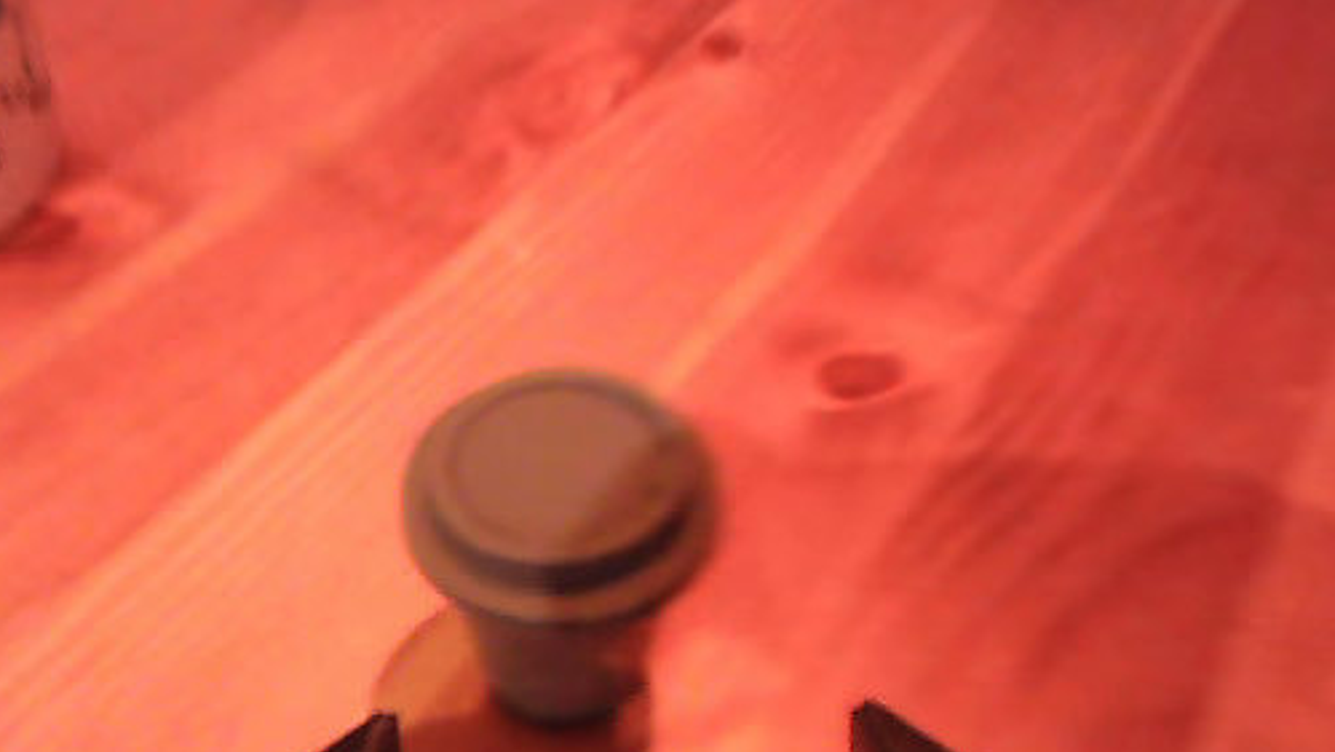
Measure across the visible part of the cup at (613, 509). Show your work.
True size ≈ 3.2 cm
Edges: (455, 604), (705, 455)
Apparent size = √((705 - 455)² + (604 - 455)²) = 291 px
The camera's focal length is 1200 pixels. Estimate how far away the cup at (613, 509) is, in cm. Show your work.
Depth = focal length · true size / apparent size = 1200 · 3.2 / 291 = 13.2 cm
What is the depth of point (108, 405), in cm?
19.4
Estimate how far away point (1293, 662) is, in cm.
16.6
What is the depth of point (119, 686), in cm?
16.1
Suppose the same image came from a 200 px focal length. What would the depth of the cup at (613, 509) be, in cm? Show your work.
Depth = focal length · true size / apparent size = 200 · 3.2 / 291 = 2.2 cm
